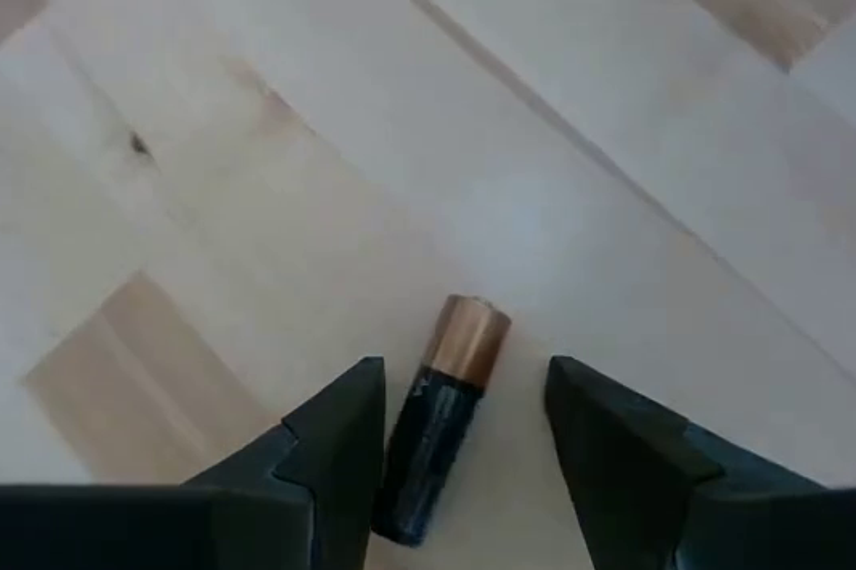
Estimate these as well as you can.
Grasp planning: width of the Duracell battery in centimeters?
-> 1.3cm.
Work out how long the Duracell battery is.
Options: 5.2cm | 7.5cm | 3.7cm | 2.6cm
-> 5.2cm
